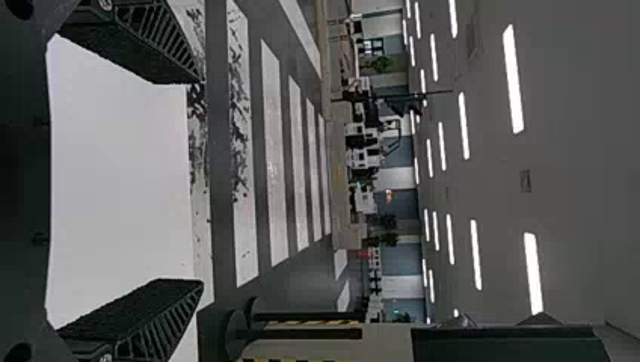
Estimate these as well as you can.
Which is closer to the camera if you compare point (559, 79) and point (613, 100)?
point (613, 100)

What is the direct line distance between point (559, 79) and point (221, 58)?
approx. 9.5 feet

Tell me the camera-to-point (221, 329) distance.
approx. 6.9 feet

